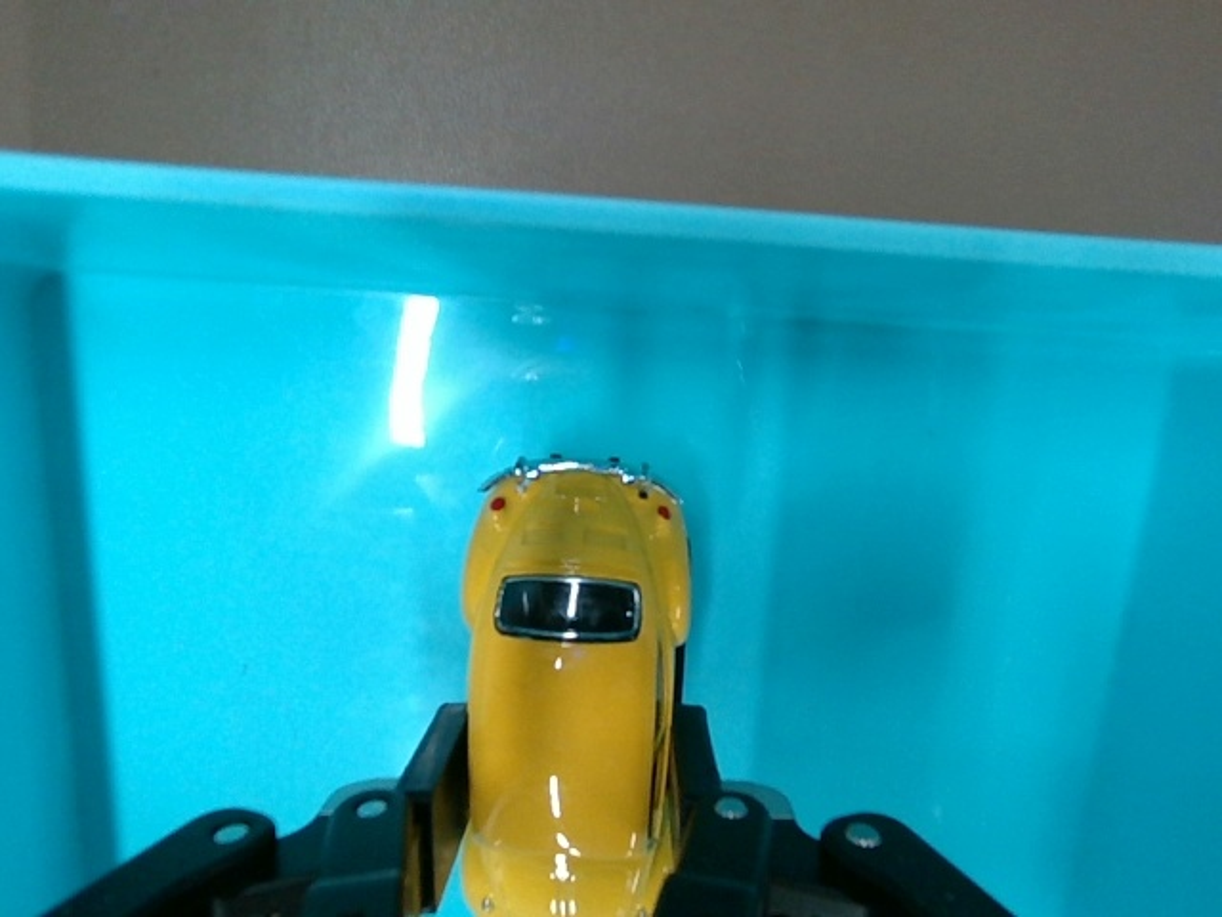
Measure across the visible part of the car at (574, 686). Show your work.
True size ≈ 4.0 cm
Endpoints: (470, 686), (674, 686)
Size in pixels = 674 - 470 = 204 px
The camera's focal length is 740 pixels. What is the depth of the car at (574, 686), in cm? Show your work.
Distance = focal length · true size / size in pixels = 740 · 4.0 / 204 = 14.5 cm
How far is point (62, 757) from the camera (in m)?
0.201
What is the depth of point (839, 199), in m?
0.183
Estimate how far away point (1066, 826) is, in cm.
22.5
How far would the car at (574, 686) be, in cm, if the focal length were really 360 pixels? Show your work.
Distance = focal length · true size / size in pixels = 360 · 4.0 / 204 = 7.1 cm
